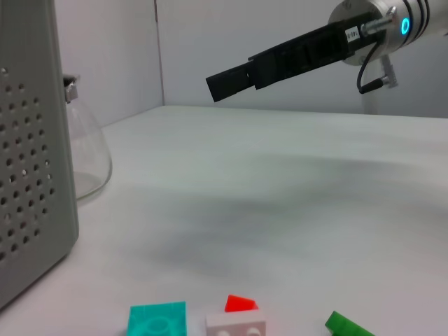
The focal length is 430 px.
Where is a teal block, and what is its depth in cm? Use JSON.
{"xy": [157, 320], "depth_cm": 23.7}
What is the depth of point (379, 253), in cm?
31.5
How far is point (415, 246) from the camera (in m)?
0.323
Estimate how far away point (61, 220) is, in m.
0.302
